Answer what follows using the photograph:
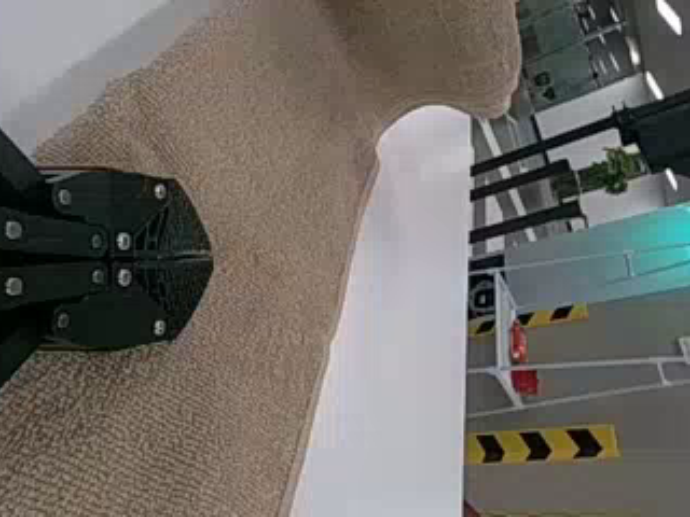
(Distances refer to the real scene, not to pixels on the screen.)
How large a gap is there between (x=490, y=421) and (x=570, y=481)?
43.8 centimetres

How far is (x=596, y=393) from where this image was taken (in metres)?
1.817

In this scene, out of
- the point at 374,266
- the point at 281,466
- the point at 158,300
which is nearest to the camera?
the point at 158,300

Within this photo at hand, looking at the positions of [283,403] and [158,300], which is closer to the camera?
[158,300]

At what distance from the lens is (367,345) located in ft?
1.055

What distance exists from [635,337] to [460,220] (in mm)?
1833

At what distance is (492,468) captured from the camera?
6.815 feet

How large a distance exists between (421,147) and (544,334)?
1967 millimetres

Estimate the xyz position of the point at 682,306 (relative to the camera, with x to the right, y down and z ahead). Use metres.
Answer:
(1.461, 0.210, 1.957)

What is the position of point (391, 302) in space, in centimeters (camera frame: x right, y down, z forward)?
(3.7, 3.5, 37.1)

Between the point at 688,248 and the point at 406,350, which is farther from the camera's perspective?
the point at 688,248

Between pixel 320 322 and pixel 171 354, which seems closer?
pixel 171 354

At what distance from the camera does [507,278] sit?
2.580m

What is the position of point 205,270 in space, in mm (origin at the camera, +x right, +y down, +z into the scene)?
(-58, 5, 197)

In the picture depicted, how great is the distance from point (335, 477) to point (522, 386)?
72.44 inches

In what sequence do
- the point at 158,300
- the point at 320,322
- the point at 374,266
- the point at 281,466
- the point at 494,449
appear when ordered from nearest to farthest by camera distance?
the point at 158,300 → the point at 281,466 → the point at 320,322 → the point at 374,266 → the point at 494,449

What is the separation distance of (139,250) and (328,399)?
0.476 ft

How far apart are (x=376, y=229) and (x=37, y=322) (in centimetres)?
27.3

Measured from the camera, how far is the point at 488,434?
2.025 m

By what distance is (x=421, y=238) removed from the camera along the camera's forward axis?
1.528ft

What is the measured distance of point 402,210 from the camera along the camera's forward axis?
44.1cm

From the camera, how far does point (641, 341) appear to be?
76.91 inches

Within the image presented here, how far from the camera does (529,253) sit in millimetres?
2665
